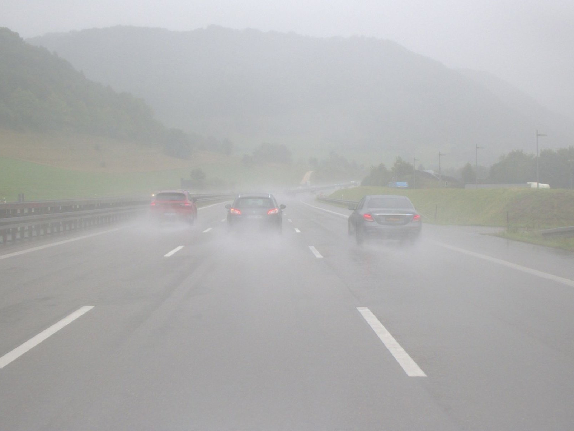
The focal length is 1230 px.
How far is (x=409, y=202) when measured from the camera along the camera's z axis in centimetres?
3344

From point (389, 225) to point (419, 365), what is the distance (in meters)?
22.7

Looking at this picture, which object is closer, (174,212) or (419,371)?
(419,371)

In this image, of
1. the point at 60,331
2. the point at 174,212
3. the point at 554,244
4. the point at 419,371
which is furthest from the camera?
the point at 174,212

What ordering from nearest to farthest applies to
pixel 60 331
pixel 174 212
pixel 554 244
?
1. pixel 60 331
2. pixel 554 244
3. pixel 174 212

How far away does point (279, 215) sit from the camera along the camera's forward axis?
37813 mm

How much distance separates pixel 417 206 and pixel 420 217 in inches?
13.0

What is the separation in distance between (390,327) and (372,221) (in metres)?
19.8

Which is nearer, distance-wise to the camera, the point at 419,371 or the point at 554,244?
the point at 419,371

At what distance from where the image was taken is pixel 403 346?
12.2 m

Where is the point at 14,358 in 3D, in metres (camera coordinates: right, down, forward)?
(-2.44, 1.28, 11.03)

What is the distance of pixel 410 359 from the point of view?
11.2m

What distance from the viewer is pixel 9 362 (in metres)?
10.9

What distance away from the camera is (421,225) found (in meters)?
33.4

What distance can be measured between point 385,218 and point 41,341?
21.6 metres

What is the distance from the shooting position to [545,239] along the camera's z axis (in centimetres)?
3699

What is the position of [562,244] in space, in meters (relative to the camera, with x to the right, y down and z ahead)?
(7.67, 0.78, 34.23)

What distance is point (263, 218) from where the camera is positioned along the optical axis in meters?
37.8

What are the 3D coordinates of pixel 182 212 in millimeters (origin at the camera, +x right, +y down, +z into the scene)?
(-4410, -117, 51858)

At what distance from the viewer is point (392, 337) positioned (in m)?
13.1

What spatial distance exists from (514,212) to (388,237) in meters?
27.2

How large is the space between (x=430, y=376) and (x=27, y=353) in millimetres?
3815
